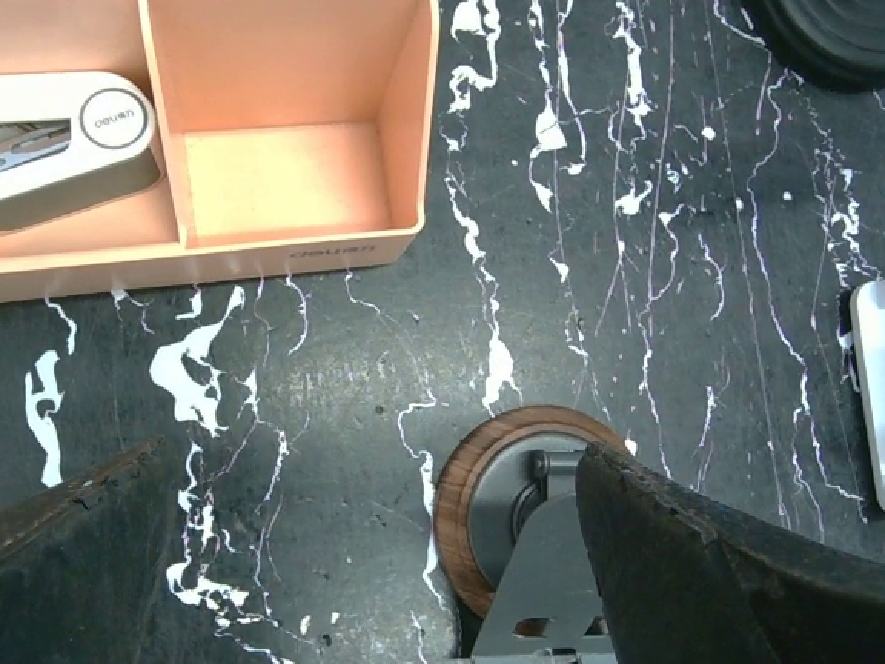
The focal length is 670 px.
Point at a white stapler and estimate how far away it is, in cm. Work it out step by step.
Position in the image: (56, 126)
Edges: (40, 74), (67, 212)
Size in pixels = √((67 − 40)² + (212 − 74)²) = 141 px
Actual size ≈ 4.3 cm
Depth = focal length × actual size ÷ size in pixels = 670 × 4.3 ÷ 141 = 20.4 cm
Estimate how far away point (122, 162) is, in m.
0.21
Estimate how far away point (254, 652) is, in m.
0.25
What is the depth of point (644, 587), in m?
0.11
